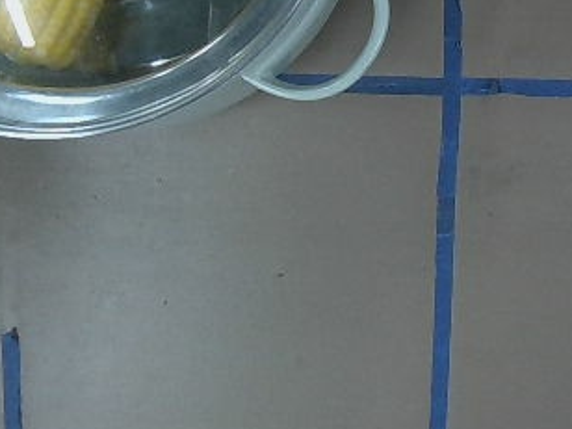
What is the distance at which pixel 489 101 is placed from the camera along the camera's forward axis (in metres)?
0.465

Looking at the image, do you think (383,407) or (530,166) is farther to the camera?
(383,407)

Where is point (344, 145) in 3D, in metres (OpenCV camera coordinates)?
(0.032, -0.038, 0.477)

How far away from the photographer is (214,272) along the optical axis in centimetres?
49.8

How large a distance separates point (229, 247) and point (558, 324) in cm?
19.3

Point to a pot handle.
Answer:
(357, 28)

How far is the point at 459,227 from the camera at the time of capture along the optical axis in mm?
480

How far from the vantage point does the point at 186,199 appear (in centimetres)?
49.2

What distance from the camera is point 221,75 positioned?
1.147 feet

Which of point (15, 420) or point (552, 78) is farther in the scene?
point (15, 420)

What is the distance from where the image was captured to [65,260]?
0.505m

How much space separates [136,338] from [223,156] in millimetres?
117

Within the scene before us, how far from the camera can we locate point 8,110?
14.39 inches

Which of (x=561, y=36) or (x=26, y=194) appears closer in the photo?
(x=561, y=36)

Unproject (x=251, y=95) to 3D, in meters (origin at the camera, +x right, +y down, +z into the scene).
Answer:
(-0.019, -0.066, 0.478)

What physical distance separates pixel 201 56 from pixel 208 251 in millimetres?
167

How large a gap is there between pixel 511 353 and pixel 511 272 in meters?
0.049

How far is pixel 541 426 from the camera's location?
0.496m
